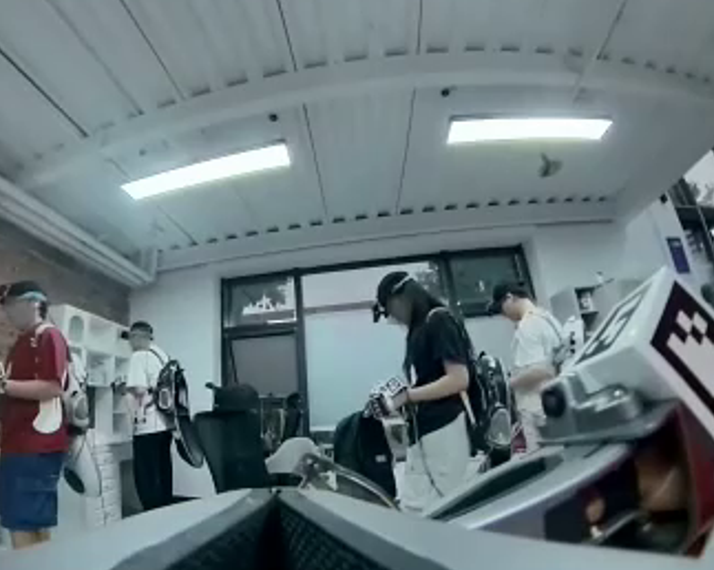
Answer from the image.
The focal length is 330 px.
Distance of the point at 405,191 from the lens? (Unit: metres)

3.275 metres

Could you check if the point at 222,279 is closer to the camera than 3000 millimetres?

No

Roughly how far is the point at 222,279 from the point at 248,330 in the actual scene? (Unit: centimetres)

72.1 centimetres

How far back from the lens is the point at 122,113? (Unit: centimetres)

175.2 centimetres

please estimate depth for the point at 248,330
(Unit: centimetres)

365.2 centimetres

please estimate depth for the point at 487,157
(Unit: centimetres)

292.8 centimetres

